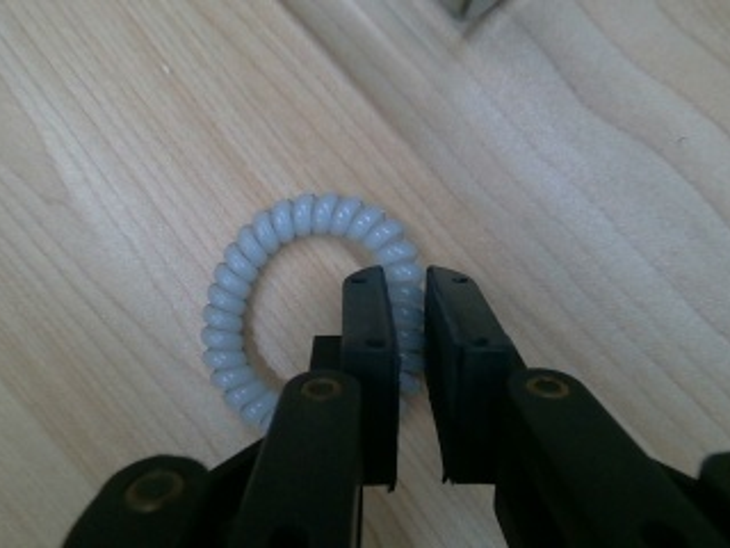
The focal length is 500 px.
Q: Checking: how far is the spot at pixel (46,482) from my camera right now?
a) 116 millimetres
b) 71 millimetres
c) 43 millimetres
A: a
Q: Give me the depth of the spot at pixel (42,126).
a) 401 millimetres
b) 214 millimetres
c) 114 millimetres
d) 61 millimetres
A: c
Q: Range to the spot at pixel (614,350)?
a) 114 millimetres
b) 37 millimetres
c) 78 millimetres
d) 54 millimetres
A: a
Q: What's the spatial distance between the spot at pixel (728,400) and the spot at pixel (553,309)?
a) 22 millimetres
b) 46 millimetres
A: b
